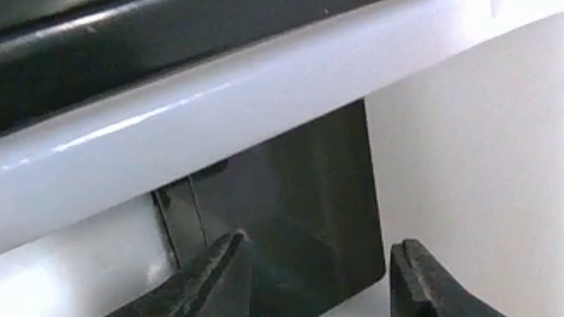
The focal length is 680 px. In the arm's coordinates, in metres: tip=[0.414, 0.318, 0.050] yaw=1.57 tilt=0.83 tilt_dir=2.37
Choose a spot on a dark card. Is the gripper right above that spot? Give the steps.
Dark card: pixel (272, 224)
Going straight down, the gripper lands at: (253, 198)
Error right in the picture ≈ 0.005 m
Error up in the picture ≈ -0.008 m
Picture right, in the arm's axes = (cos(yaw), sin(yaw)) = (cos(1.57), sin(1.57)) = (0.001, 1.000)
Picture up, in the arm's axes = (-sin(yaw), cos(yaw)) = (-1.000, 0.001)
Move = error right × picture right + error up × picture up = 0.005 × (0.001, 1.000) + (-0.008) × (-1.000, 0.001) = (0.008, 0.005) m
Target = tip + move = (0.414, 0.318) + (0.008, 0.005) = (0.422, 0.323) m
Distance to move = √(0.008² + 0.005²) = 0.009 m
Lined up (within 0.02 m)? 0.009 < 0.02, so yes
